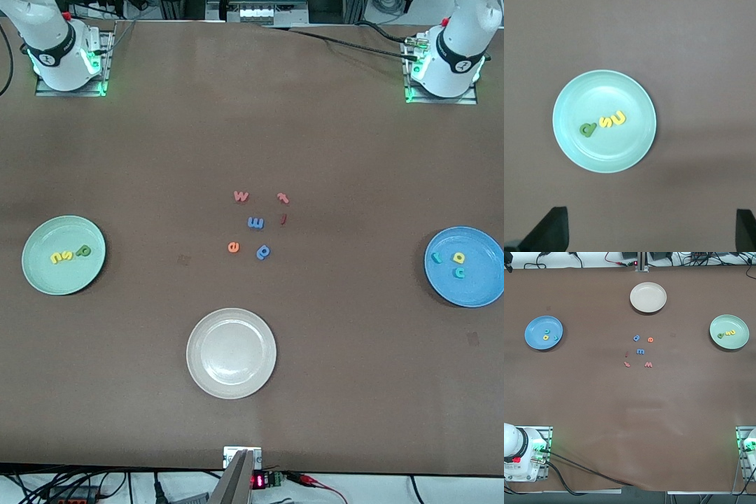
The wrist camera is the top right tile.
> Which way to the green plate at pixel (629, 144) from the tool tip, left or right?
A: left
B: right
A
> How far does the green plate at pixel (629, 144) lie from the point of view of this shot?
A: 564mm
B: 833mm
A
